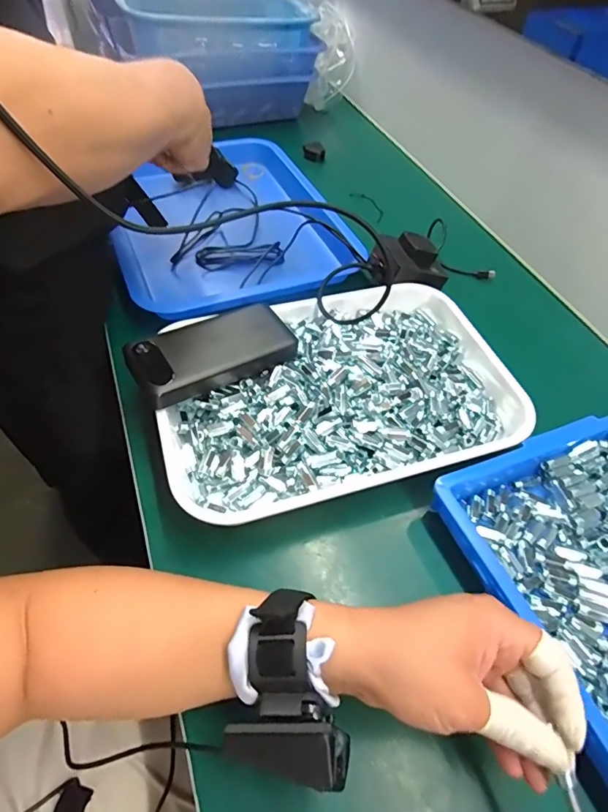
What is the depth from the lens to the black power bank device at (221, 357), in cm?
44.9
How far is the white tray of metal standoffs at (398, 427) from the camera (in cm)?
47.6
